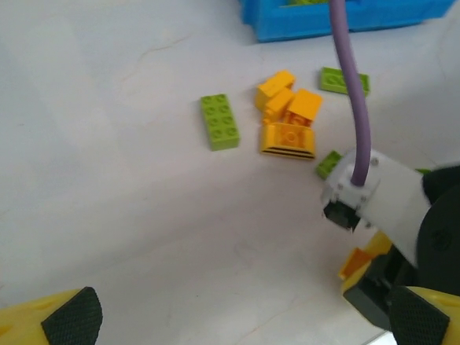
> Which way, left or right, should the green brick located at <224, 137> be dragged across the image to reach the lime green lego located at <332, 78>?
Right.
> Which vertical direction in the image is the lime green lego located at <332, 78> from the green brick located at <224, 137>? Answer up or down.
Up.
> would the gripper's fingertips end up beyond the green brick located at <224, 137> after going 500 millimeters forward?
Yes.
